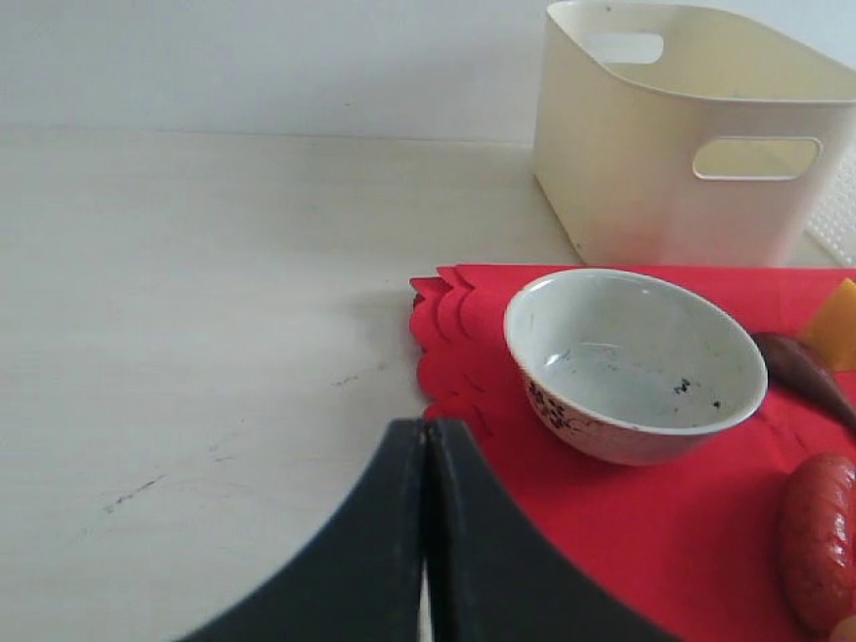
The answer for where the bowl at column 637, row 368 is vertically in the image relative to the red sausage is up.
To place the bowl at column 637, row 368 at the red sausage, the robot would have to move it horizontally to the right in the image.
